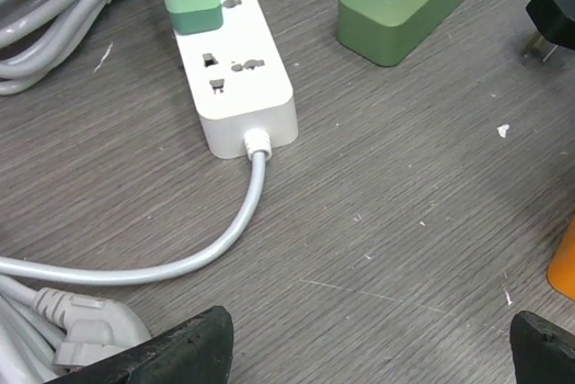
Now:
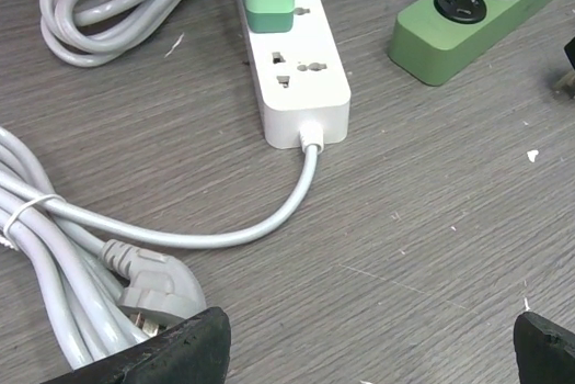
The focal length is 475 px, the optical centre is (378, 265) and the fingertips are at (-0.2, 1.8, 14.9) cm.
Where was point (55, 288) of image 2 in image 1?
out of view
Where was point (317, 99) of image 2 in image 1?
[255, 101]
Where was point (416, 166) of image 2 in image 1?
[377, 159]
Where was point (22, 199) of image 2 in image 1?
out of view
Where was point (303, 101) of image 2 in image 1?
[240, 106]
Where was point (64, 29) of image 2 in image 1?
out of view
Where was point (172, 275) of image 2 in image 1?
[110, 322]
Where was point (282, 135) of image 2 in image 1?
[225, 144]
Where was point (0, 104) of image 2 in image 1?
out of view
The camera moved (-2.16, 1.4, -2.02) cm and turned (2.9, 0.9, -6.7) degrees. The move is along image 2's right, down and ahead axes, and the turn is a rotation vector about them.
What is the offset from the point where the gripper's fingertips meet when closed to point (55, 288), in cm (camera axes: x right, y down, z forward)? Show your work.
Same point in image 1: out of view, so can't triangulate
Estimated depth ~ 17.7 cm
Right of the camera ~ -12.2 cm
Down from the camera ~ 0.8 cm
From the fingertips = (right, down, depth) - fingertips = (-12.2, 0.8, 17.7) - (-0.2, 1.8, 14.9) = (-12.0, -1.0, 2.8) cm
Would closing now pinch that exact spot? no
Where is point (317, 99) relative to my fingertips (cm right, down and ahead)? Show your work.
Same point in image 1: (255, 101)
Lens distortion: small
Corrected for the turn = (255, 101) rotated by (-2.9, -0.9, 6.7) degrees = (268, 113)
Shift in x = 268 - 317 = -49 px
Pixels from centre = 268 - 378 = -110 px
Depth = (focal length * move right - pixels from centre * move ahead) / shift = (475 * (-2.16) - (-110) * (-2.02)) / (-49) = (-1026 - 222.2) / (-49) = -1248.2 / (-49) = 25.5 cm
Right of the camera = (x - centre x) * depth / focal length = (317 - 378) * 25.5 / 475 = -3.3 cm
Down from the camera = (y - centre y) * depth / focal length = (99 - 265) * 25.5 / 475 = -8.9 cm
From the fingertips = (right, down, depth) - fingertips = (-3.3, -8.9, 25.5) - (-0.2, 1.8, 14.9) = (-3.1, -10.7, 10.6) cm
Would closing now pinch that exact spot? no
